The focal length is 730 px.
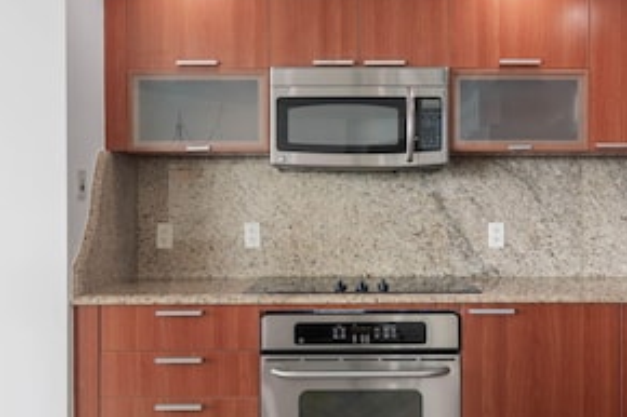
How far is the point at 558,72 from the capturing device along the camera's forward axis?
9.65 ft

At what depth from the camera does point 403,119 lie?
2.93m

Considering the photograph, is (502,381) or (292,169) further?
(292,169)

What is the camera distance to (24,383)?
107 inches

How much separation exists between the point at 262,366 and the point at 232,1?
146 cm

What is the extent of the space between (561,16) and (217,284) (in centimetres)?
182

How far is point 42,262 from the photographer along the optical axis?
2.71 meters

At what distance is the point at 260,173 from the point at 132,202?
58 cm

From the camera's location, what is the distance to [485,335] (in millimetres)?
2678

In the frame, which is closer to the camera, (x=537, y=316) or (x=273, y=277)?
(x=537, y=316)

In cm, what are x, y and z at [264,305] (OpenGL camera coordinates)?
(-17, -36, -272)

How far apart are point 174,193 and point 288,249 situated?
0.57 m

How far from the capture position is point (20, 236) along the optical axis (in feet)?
8.89

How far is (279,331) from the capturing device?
2.71 meters

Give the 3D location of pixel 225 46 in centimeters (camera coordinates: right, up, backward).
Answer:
(-35, 66, -300)

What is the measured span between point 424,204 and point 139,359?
1.39m

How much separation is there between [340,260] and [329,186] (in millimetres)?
336

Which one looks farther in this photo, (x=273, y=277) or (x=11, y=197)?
(x=273, y=277)

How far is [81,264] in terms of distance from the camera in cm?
280

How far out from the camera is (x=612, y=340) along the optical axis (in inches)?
104

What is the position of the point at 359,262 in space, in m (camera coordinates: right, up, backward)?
(0.22, -0.24, -3.29)
